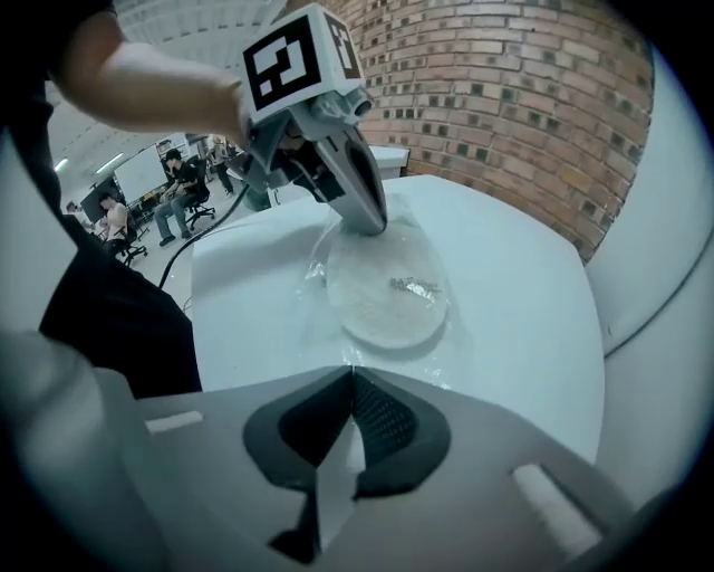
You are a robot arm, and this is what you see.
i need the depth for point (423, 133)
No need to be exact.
56 cm

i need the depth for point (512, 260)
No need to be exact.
21 cm

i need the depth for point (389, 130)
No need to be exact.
66 cm

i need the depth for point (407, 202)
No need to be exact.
34 cm

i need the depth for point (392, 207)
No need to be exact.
32 cm

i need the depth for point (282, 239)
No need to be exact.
23 cm

